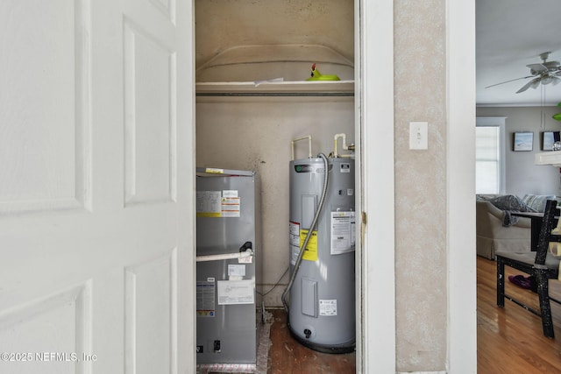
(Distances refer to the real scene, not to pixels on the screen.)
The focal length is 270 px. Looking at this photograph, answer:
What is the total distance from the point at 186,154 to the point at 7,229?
610 millimetres

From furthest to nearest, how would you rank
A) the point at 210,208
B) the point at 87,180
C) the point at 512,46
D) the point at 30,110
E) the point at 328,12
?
the point at 512,46 → the point at 328,12 → the point at 210,208 → the point at 87,180 → the point at 30,110

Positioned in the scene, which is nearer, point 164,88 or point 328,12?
point 164,88

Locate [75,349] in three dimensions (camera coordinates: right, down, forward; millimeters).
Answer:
(-468, 371, 622)

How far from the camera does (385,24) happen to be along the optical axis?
1.10m

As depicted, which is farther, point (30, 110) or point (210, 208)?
point (210, 208)

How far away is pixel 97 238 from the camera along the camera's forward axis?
67 cm

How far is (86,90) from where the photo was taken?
657mm

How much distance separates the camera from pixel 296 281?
6.17ft

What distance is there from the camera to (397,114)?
3.69 feet

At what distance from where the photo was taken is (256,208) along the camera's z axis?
2.32m

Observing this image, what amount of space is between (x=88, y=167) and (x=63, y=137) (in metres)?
0.08

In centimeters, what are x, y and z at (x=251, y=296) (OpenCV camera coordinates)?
(-18, 66, 164)

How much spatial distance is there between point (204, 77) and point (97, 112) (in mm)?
1818

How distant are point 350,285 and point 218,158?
1.46 metres

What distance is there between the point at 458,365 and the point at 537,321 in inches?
63.0

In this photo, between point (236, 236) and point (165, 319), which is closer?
point (165, 319)

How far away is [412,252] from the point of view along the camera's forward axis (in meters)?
1.13

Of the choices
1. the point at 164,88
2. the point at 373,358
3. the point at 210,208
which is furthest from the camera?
the point at 210,208

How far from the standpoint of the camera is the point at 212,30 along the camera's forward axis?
214 cm

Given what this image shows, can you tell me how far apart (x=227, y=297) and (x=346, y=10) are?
2171 millimetres

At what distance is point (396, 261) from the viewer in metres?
1.13

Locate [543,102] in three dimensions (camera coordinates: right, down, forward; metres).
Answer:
(5.29, -1.71, 5.46)
